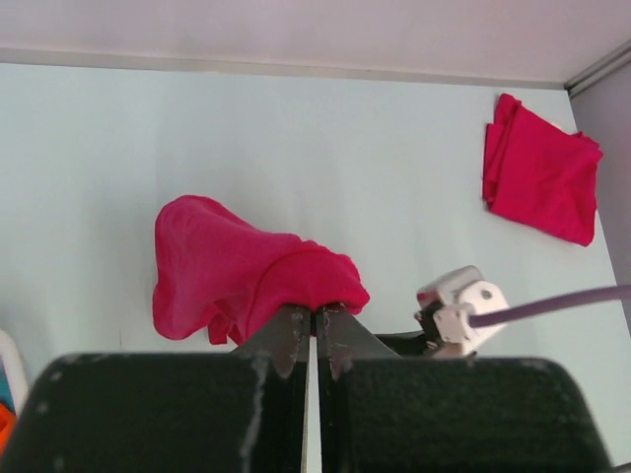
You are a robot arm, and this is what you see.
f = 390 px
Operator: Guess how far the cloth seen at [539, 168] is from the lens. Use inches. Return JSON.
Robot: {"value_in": 27.6}
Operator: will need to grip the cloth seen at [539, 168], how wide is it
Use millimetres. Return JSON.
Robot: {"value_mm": 220}
